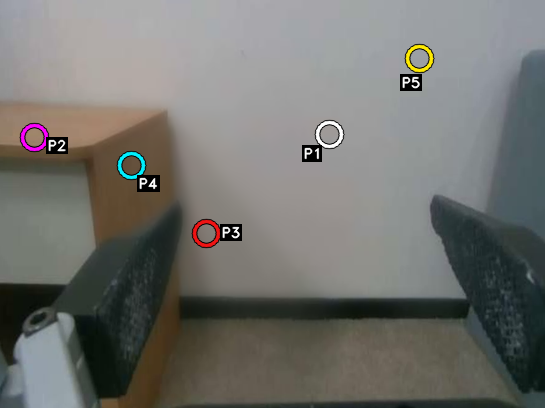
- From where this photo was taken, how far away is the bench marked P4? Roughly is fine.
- 54 cm
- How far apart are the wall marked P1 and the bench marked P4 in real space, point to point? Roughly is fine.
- 46 cm
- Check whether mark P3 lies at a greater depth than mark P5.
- Yes
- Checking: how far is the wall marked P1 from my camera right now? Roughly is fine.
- 76 cm
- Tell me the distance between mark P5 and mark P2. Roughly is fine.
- 78 cm
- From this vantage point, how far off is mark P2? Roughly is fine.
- 44 cm
